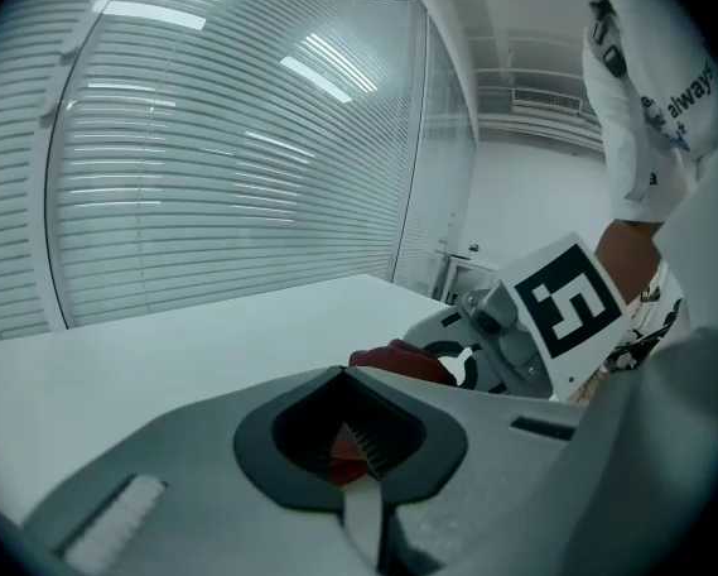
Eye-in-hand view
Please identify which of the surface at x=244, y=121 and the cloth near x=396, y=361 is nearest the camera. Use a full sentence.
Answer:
Of the surface at x=244, y=121 and the cloth near x=396, y=361, the one in front from the camera's view is the cloth near x=396, y=361.
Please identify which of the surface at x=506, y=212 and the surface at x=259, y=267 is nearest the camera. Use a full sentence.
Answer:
Of the surface at x=506, y=212 and the surface at x=259, y=267, the one in front from the camera's view is the surface at x=259, y=267.
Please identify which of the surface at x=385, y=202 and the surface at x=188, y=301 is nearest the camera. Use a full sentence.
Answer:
Of the surface at x=385, y=202 and the surface at x=188, y=301, the one in front from the camera's view is the surface at x=188, y=301.
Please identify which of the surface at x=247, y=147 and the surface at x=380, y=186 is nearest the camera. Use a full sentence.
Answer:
Of the surface at x=247, y=147 and the surface at x=380, y=186, the one in front from the camera's view is the surface at x=247, y=147.
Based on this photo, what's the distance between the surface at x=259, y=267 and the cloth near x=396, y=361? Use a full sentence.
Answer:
Measured point to point, the surface at x=259, y=267 and the cloth near x=396, y=361 are 37.7 centimeters apart.
